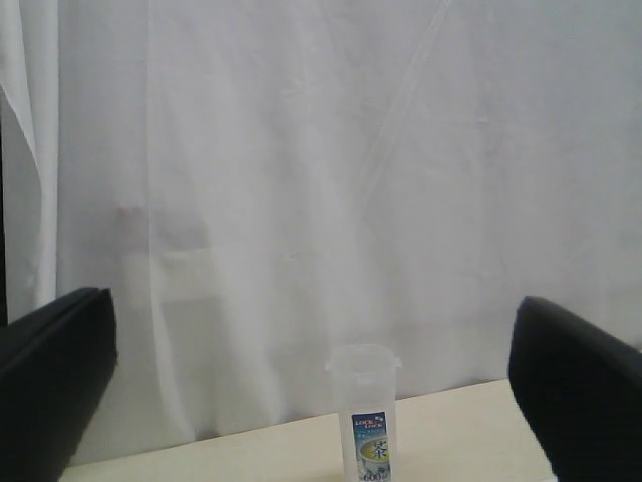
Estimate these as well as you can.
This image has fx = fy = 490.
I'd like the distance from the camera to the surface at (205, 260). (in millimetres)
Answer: It's about 722 mm away.
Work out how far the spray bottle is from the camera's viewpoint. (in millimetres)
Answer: This photo doesn't show any spray bottle.
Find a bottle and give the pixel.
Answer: (370, 423)
